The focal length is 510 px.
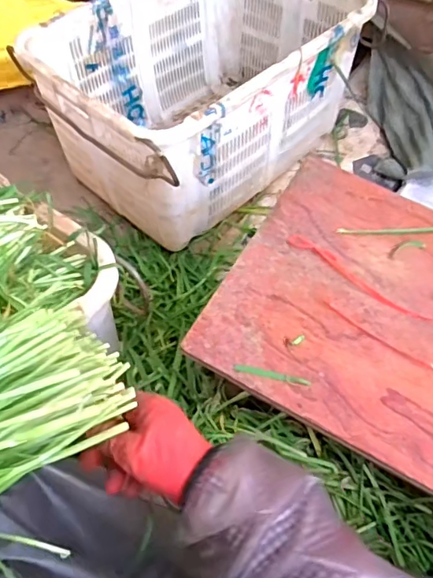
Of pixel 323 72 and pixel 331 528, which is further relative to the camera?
pixel 323 72

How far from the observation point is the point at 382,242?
0.722 m

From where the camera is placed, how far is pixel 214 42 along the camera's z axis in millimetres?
1489

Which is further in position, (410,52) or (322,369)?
(410,52)

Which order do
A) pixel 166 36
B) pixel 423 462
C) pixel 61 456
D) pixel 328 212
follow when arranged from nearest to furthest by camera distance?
1. pixel 61 456
2. pixel 423 462
3. pixel 328 212
4. pixel 166 36

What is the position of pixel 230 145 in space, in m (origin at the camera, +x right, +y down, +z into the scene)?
(0.028, -0.289, 1.030)

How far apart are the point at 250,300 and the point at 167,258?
1.776ft

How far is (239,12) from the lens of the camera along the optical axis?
144.4 cm

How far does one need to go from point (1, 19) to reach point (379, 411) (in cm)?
135.8

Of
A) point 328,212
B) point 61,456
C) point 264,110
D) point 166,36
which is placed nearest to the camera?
point 61,456

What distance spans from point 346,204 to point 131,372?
41.3cm

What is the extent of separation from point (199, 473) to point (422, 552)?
0.462 m

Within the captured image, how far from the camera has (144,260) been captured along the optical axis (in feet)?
3.800

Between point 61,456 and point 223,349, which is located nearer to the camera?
point 61,456

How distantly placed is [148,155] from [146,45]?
586mm

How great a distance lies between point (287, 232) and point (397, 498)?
378 millimetres

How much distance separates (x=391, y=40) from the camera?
1.403 metres

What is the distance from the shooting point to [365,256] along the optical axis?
0.704 m

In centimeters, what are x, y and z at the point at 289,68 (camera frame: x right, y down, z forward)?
(14.2, -43.0, 99.5)

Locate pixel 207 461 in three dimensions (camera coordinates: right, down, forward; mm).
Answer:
(-7, 129, 386)

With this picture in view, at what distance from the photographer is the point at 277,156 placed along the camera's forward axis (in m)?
1.213

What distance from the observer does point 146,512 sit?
475mm

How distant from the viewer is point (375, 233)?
29.05 inches
